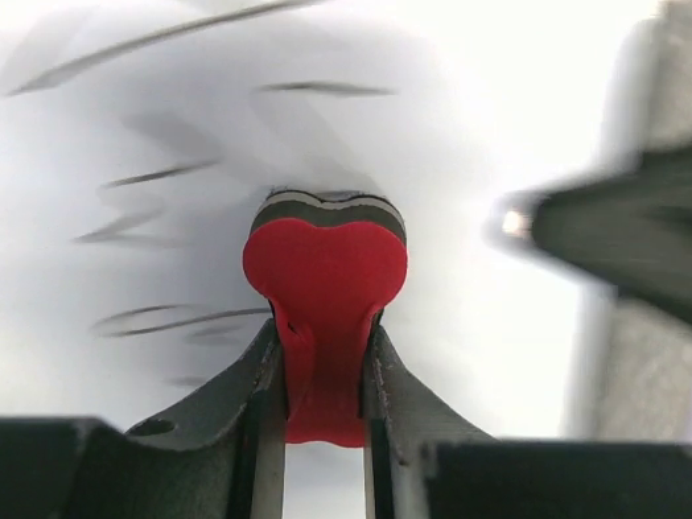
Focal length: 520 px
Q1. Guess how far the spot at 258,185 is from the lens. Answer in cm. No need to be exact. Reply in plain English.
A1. The estimated depth of the spot at 258,185 from the camera is 13 centimetres.

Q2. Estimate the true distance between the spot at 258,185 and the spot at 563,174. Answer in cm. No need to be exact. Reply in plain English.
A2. Taking depth into account, the spot at 258,185 and the spot at 563,174 are 8 centimetres apart.

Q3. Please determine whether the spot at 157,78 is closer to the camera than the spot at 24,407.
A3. yep

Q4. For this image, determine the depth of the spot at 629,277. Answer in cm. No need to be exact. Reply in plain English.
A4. The spot at 629,277 is at a depth of 13 centimetres.

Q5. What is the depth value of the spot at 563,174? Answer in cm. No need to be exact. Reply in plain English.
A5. The spot at 563,174 lies at roughly 14 centimetres from the camera.

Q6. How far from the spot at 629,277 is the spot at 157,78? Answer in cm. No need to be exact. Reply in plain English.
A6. Between the spot at 157,78 and the spot at 629,277, the distance is 12 centimetres.

